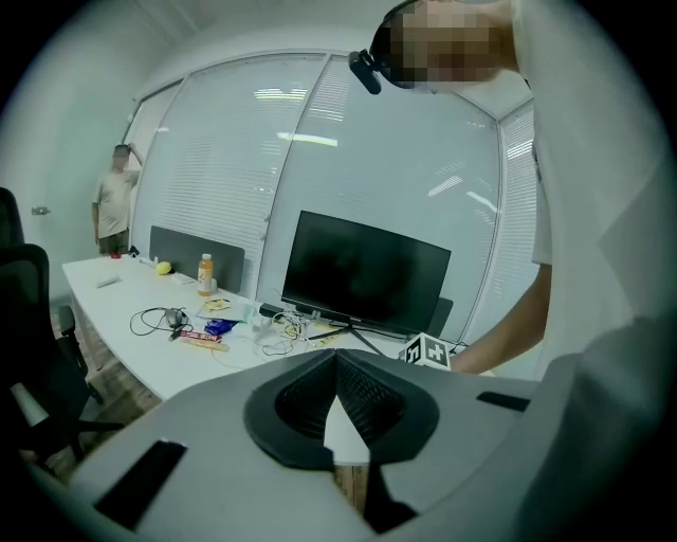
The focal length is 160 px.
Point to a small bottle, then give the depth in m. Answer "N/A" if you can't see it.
[205, 273], 0.619 m

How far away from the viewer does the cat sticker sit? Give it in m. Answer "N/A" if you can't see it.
N/A

